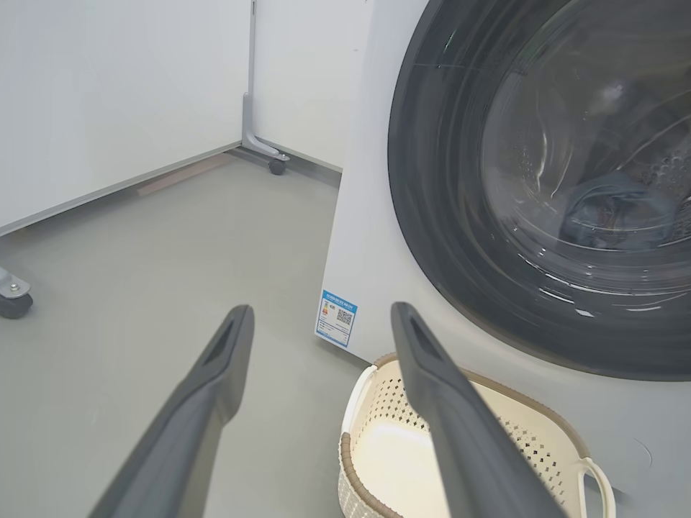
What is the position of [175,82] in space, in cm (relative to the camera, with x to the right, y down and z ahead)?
(-41.3, -43.2, 80.3)

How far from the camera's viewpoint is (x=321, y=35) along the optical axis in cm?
83.8

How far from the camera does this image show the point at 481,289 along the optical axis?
1.344 feet

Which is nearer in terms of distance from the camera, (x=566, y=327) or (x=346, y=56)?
(x=566, y=327)

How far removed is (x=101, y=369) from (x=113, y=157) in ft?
1.705

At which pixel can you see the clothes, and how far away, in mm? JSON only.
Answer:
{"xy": [611, 208], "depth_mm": 338}

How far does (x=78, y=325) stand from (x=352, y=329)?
0.442m

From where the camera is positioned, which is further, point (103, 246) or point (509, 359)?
point (103, 246)

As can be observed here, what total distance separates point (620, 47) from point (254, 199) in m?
0.809

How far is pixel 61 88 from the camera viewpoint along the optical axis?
60.5cm

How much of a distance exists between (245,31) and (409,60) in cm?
81.3

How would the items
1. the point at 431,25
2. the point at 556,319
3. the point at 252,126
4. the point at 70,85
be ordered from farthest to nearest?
the point at 252,126 → the point at 70,85 → the point at 556,319 → the point at 431,25

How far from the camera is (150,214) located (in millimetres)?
794

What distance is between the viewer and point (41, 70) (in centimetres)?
56.4

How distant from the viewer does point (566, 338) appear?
40.7 cm

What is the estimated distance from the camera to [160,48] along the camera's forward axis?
0.732 metres

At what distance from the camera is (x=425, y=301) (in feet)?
1.504

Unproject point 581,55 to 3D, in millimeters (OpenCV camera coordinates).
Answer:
(193, -166, 288)
